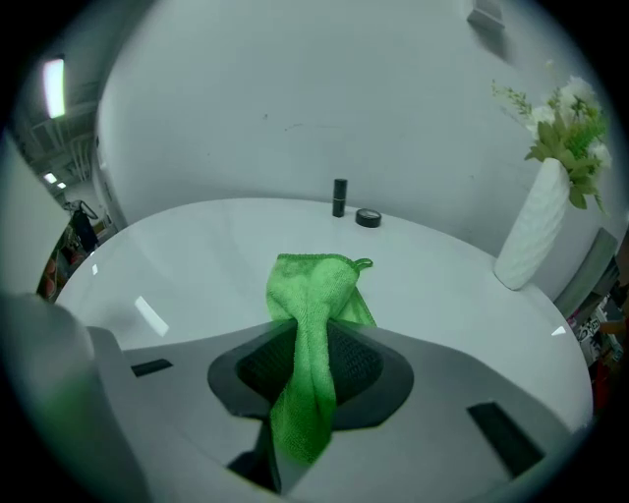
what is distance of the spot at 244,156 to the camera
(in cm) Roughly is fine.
Close to 36 cm.
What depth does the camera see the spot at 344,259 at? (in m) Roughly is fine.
I'd say 0.13 m.
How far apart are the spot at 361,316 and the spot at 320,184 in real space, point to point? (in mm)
That's roughly 326 mm.
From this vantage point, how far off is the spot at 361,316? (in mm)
Depth: 123 mm.
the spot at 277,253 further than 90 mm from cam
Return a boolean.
true
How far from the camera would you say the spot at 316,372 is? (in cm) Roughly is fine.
Its depth is about 9 cm.
